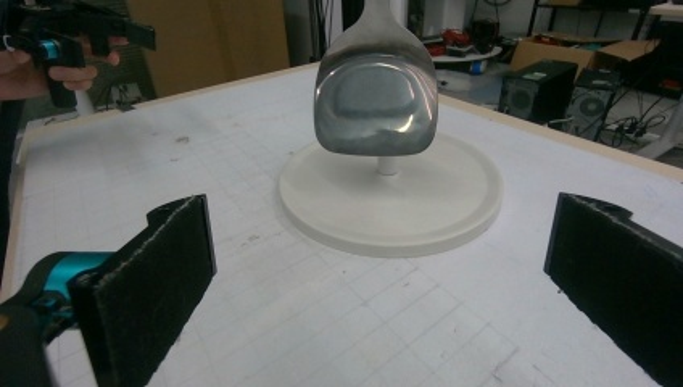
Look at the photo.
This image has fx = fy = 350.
From the viewpoint of this photo, the spot at pixel column 343, row 282 is 24.1 centimeters away.
From the look of it, the spot at pixel column 606, row 360 is 18.7 centimeters from the camera.
In this image, the depth of the spot at pixel column 377, row 147 is roughly 26.5 centimeters.
The scene depth at the spot at pixel column 382, row 223 is 27.2 centimeters.
The spot at pixel column 173, row 133 appears at a camera distance of 47.5 centimeters.
Weighing the spot at pixel column 466, row 39 against the spot at pixel column 476, row 263 for camera distance, the nearer is the spot at pixel column 476, row 263.
distance from the spot at pixel column 382, row 223 to the spot at pixel column 343, row 282 is roughly 5.8 centimeters
